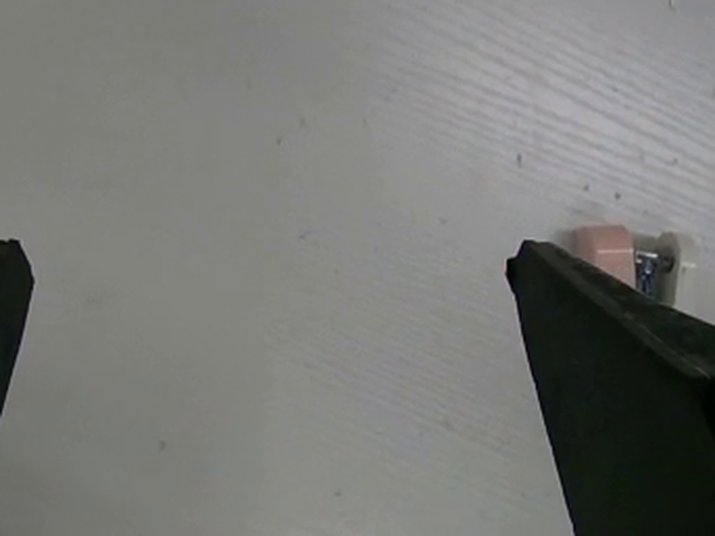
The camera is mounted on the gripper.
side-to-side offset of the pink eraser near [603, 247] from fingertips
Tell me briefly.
Roughly 0.121 m to the right.
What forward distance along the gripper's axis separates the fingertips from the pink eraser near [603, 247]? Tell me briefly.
Around 0.090 m to go.
